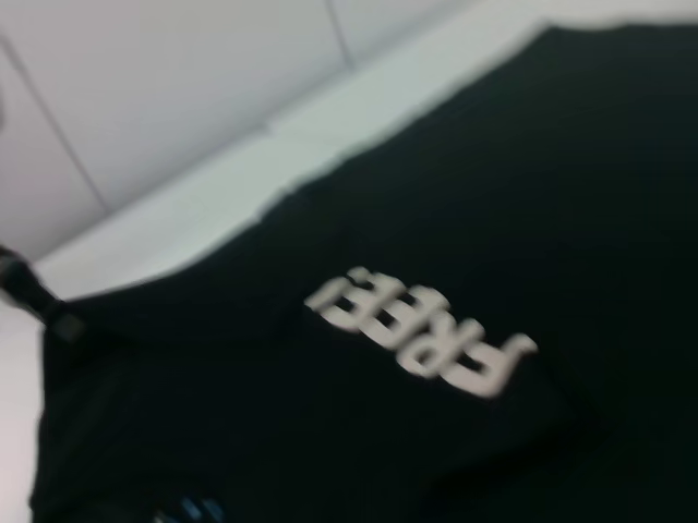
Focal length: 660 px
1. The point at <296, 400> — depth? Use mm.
393 millimeters.
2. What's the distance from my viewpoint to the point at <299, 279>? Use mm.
511 millimeters.
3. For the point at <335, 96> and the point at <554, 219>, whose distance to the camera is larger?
The point at <335, 96>.
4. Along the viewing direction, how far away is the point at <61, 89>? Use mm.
792 millimeters.
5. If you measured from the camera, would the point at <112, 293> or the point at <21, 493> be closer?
The point at <21, 493>.
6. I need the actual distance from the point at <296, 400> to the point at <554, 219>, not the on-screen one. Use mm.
217 millimeters.
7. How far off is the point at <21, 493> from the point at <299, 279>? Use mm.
233 millimeters.
